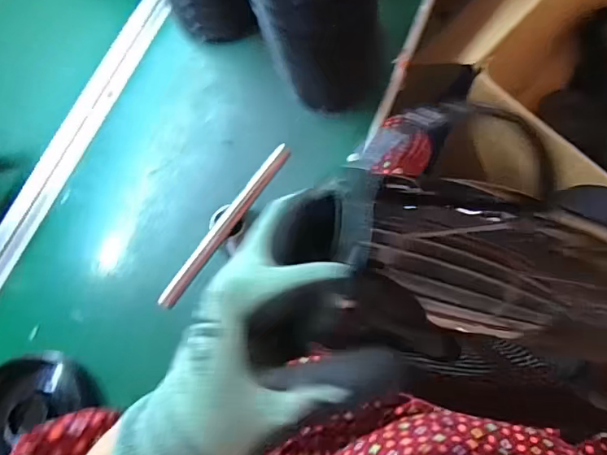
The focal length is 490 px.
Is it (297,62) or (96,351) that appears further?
(96,351)

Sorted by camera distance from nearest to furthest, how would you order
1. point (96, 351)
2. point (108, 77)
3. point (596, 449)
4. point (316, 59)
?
point (596, 449) < point (316, 59) < point (96, 351) < point (108, 77)

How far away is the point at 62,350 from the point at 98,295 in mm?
67

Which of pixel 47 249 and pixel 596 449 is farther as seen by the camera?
pixel 47 249

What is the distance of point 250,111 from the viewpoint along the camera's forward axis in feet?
2.107

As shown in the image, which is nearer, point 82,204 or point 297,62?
point 297,62

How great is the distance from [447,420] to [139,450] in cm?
23.6

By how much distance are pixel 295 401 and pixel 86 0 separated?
2.972 feet

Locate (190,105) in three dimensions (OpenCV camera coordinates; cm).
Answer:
(-13.9, -16.2, 65.1)

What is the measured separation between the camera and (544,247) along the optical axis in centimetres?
25.8

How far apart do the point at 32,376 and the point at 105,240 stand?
15.9 centimetres

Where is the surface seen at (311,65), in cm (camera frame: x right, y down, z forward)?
(1.1, -18.7, 54.5)

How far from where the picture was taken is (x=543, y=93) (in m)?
0.975

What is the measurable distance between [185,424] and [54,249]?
465 millimetres

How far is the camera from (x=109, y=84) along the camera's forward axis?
0.679 metres

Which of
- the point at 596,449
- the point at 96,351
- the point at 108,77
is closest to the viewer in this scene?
the point at 596,449

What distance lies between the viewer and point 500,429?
0.384 m

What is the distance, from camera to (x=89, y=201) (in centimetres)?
64.6

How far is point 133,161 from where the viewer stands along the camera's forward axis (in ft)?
2.123

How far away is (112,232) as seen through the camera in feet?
2.066

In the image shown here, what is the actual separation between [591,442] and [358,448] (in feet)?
0.623

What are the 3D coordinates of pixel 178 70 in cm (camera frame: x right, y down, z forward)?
(-15.9, -21.3, 66.8)

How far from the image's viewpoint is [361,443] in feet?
1.255
